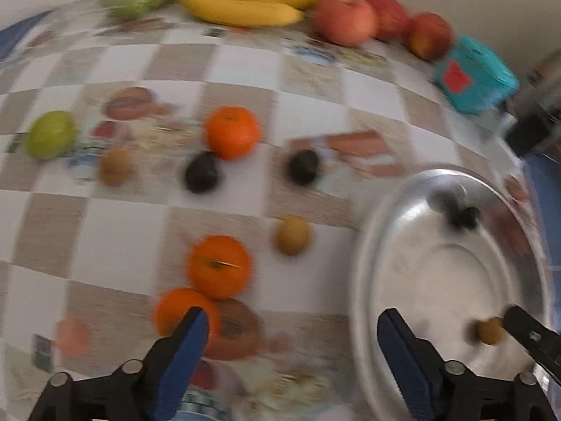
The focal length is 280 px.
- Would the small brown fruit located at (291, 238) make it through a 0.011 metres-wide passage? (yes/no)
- no
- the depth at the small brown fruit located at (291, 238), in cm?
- 16.8 centimetres
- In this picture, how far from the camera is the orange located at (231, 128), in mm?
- 171 millimetres
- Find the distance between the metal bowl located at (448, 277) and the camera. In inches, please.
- 8.2 inches
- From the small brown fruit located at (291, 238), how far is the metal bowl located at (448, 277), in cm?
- 14.3 centimetres
